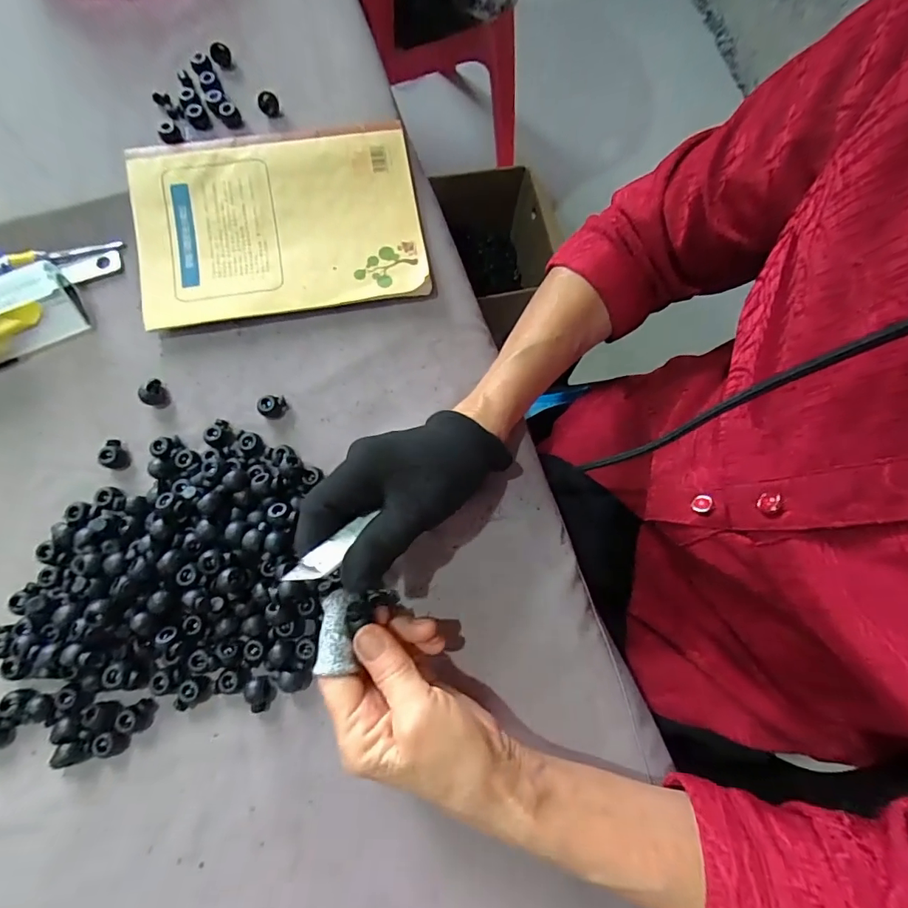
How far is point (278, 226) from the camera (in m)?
0.350
